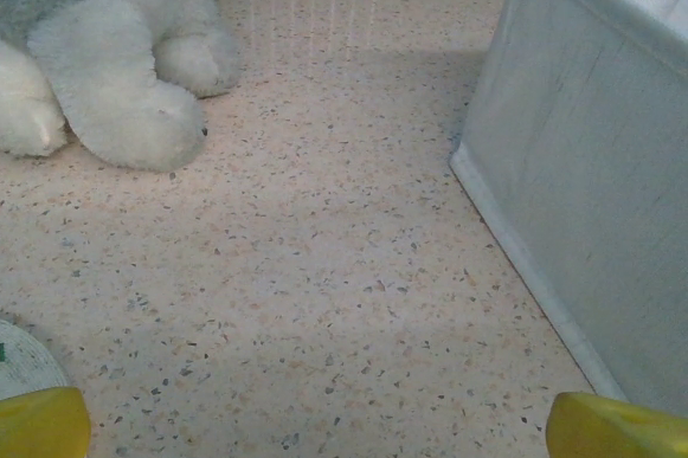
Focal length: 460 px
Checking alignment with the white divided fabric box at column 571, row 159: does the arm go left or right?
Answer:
I'm going with right.
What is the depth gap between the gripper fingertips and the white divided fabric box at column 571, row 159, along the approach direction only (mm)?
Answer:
100 mm or so.
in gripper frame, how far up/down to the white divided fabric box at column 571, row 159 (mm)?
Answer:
It's 25 mm up in the gripper's frame.
